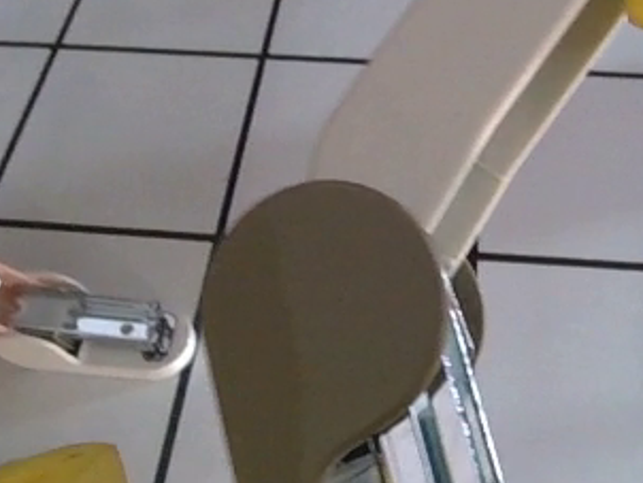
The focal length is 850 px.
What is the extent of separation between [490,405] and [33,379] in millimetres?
163

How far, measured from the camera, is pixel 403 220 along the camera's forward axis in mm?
78

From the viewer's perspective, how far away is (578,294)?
31.1 cm

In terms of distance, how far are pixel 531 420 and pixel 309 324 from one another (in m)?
0.228

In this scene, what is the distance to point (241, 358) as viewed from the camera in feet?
0.269

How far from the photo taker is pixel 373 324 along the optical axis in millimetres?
77

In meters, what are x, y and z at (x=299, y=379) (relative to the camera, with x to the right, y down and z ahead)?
(-0.002, 0.012, 0.078)

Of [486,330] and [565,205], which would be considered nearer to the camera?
[486,330]

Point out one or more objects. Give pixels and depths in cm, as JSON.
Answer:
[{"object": "small pink gadget", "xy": [28, 305], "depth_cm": 30.2}]

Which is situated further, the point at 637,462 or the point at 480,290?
the point at 480,290

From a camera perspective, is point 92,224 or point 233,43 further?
point 233,43

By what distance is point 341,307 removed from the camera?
3.05 inches

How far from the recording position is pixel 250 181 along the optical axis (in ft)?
1.153

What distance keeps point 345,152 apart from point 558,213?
0.867 feet

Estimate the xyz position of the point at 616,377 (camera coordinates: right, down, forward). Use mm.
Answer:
(104, 48, 292)

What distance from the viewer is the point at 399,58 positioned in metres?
0.082

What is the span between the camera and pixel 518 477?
278mm

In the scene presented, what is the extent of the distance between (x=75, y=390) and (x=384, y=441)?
25.4 centimetres
